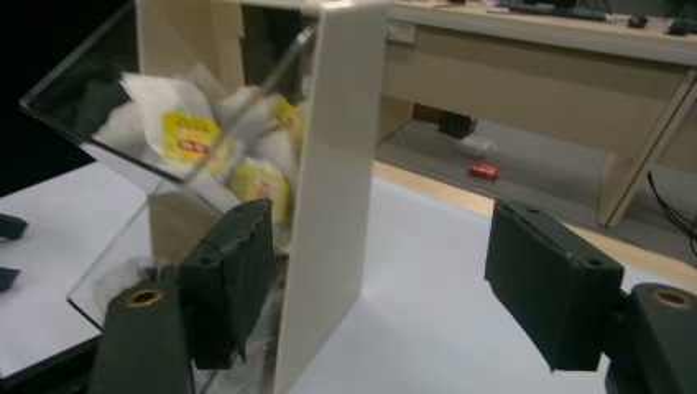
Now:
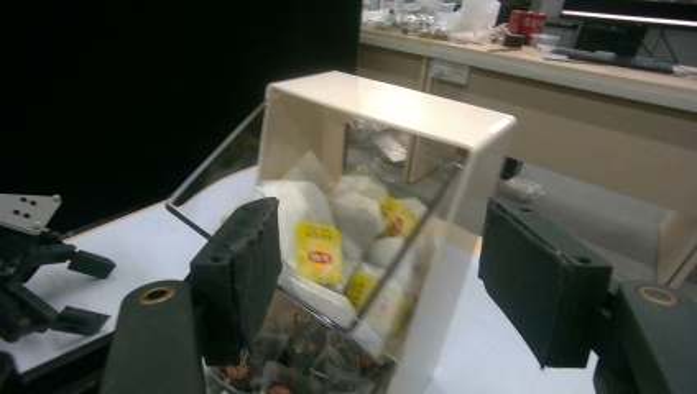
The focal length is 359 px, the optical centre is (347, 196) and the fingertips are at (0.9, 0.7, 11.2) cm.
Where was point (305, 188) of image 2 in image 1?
[180, 85]
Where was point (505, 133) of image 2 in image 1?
[371, 8]
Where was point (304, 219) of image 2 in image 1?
[175, 110]
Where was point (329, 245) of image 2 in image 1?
[204, 136]
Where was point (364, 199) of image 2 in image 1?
[249, 100]
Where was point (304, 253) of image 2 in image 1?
[173, 141]
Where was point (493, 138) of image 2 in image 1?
[353, 8]
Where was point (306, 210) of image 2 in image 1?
[178, 103]
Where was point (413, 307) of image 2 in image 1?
[294, 192]
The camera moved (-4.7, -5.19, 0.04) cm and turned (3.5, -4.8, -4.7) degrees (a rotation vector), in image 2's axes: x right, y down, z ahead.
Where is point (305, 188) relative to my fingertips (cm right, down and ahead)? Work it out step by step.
Match in image 1: (180, 85)
Lens distortion: small
Without the rotation = (180, 85) rotated by (-3.5, 4.8, 4.7) degrees = (226, 100)
Disparity in y = 100 − 188 = -88 px
Pixels from centre = 100 − 196 = -96 px
Depth = (focal length × move down − pixels from centre × move ahead) / disparity = (359 × (-5.19) − (-96) × 0.04) / (-88) = (-1863.21 − (-3.84)) / (-88) = -1859.37 / (-88) = 21.1 cm
Right of the camera = (x − centre x) × depth / focal length = (305 − 347) × 21.1 / 359 = -2.5 cm
Down from the camera = (y − centre y) × depth / focal length = (188 − 196) × 21.1 / 359 = -0.5 cm
Offset = (right, down, depth) − fingertips = (-2.5, -0.5, 21.1) − (0.9, 0.7, 11.2) = (-3.4, -1.2, 9.9) cm
Between the fingers? no
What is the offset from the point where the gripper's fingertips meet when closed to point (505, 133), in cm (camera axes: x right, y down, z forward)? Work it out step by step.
Match in image 1: (371, 8)
Lens distortion: small
Without the rotation = (371, 8) rotated by (-3.5, 4.8, 4.7) degrees = (415, 37)
Disparity in y = 37 − 133 = -96 px
Pixels from centre = 37 − 196 = -159 px
Depth = (focal length × move down − pixels from centre × move ahead) / disparity = (359 × (-5.19) − (-159) × 0.04) / (-96) = (-1863.21 − (-6.36)) / (-96) = -1856.85 / (-96) = 19.3 cm
Right of the camera = (x − centre x) × depth / focal length = (505 − 347) × 19.3 / 359 = 8.5 cm
Down from the camera = (y − centre y) × depth / focal length = (133 − 196) × 19.3 / 359 = -3.4 cm
Offset = (right, down, depth) − fingertips = (8.5, -3.4, 19.3) − (0.9, 0.7, 11.2) = (7.6, -4.1, 8.1) cm
Between the fingers? no
